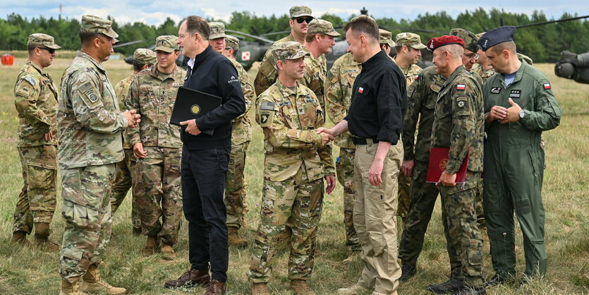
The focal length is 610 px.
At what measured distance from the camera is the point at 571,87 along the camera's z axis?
26891mm

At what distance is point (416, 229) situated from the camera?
5.67 m

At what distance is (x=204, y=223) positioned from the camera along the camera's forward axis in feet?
17.8

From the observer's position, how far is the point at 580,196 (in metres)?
8.55

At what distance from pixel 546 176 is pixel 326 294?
5.70 meters

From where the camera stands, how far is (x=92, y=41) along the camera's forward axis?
504cm

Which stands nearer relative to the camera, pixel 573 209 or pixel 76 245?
pixel 76 245

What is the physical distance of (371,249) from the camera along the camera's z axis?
16.8 feet

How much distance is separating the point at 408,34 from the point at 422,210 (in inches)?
92.5

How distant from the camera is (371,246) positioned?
508 centimetres

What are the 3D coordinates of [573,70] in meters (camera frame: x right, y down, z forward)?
(8.50, -2.35, 18.69)

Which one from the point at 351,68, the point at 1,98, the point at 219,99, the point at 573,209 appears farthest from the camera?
the point at 1,98

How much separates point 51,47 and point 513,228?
5169 millimetres

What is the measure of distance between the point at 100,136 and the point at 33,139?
2001mm

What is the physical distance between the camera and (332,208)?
8375 millimetres

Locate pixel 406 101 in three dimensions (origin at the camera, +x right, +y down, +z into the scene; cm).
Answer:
(92, -38, 500)

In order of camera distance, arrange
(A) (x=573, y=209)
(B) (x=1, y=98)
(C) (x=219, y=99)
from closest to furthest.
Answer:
(C) (x=219, y=99), (A) (x=573, y=209), (B) (x=1, y=98)

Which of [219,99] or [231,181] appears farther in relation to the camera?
[231,181]

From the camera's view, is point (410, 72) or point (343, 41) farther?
point (343, 41)

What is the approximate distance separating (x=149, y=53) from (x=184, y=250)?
235cm

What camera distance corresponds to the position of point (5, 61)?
145 feet

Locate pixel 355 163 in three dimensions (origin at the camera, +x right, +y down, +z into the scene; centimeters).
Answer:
(50, 13, 509)

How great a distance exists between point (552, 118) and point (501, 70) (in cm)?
59
